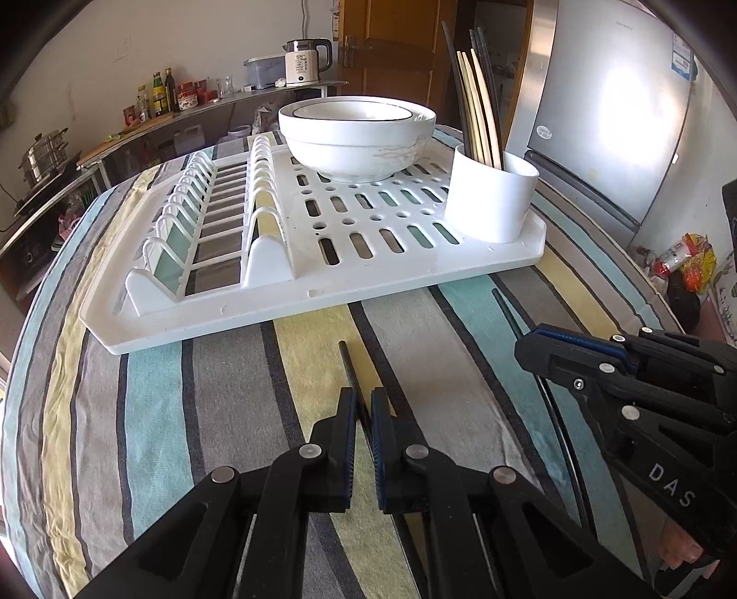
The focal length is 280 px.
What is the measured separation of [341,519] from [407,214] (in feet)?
0.719

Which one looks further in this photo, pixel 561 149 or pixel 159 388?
pixel 561 149

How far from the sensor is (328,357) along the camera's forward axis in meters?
0.145

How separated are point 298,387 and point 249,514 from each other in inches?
2.99

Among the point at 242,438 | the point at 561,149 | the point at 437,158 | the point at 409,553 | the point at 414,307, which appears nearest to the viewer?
the point at 409,553

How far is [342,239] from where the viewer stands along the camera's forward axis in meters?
0.196

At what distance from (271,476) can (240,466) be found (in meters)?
0.056

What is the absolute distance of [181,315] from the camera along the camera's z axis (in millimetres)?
140

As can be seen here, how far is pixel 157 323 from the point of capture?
136 mm

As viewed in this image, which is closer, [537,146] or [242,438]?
[242,438]

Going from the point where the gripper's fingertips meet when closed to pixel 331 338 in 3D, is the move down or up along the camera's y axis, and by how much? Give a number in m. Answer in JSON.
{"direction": "up", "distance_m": 0.026}

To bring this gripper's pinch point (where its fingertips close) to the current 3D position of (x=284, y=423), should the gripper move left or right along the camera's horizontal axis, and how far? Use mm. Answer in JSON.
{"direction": "left", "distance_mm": 37}

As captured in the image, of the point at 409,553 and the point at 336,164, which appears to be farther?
the point at 336,164

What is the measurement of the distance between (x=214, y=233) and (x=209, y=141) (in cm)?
144.8

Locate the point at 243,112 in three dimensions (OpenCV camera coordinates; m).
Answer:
(-0.653, -1.130, 1.103)

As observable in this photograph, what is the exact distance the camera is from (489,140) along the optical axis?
184 millimetres

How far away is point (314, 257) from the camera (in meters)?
0.181

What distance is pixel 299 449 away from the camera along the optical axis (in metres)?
0.079

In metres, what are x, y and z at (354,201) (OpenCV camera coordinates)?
(-0.009, -0.107, 0.234)

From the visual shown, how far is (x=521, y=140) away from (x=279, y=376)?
307.8cm

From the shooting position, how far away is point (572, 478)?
0.103 metres

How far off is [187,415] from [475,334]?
0.541 ft

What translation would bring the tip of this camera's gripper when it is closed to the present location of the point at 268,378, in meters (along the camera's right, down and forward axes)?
(-0.048, -0.006, 0.005)

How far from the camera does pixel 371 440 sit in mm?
117

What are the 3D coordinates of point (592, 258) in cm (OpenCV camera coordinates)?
(24.5, -6.9, 22.8)

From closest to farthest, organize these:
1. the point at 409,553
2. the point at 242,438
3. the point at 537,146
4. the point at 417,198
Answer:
1. the point at 409,553
2. the point at 242,438
3. the point at 417,198
4. the point at 537,146

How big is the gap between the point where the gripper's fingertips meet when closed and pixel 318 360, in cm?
3.1
